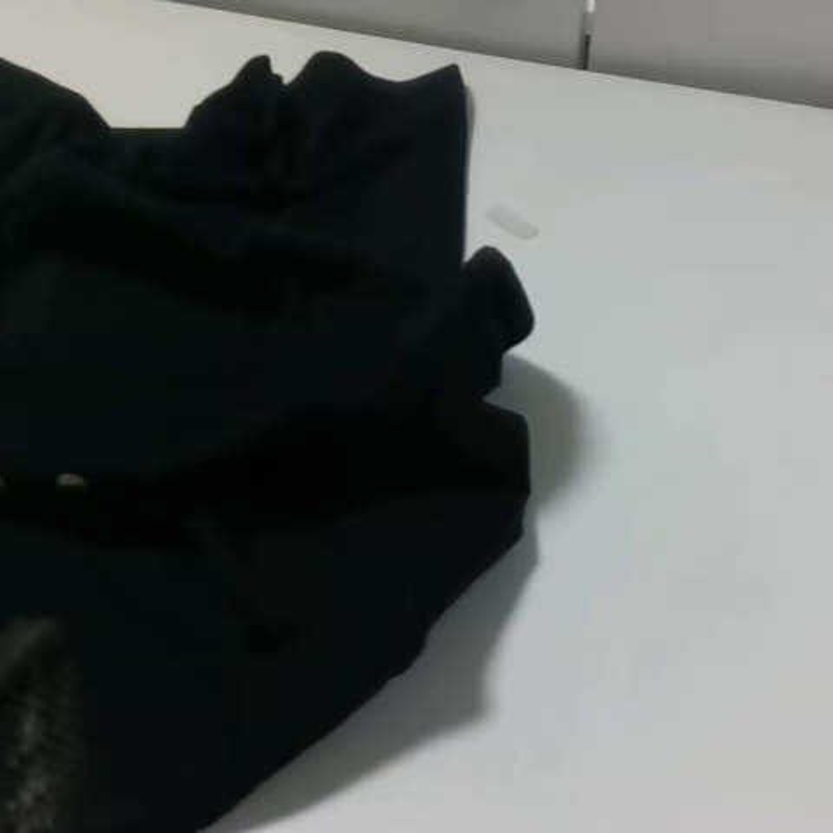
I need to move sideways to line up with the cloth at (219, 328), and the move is ten centimetres to the left.
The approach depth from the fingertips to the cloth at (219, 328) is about thirty-five centimetres.
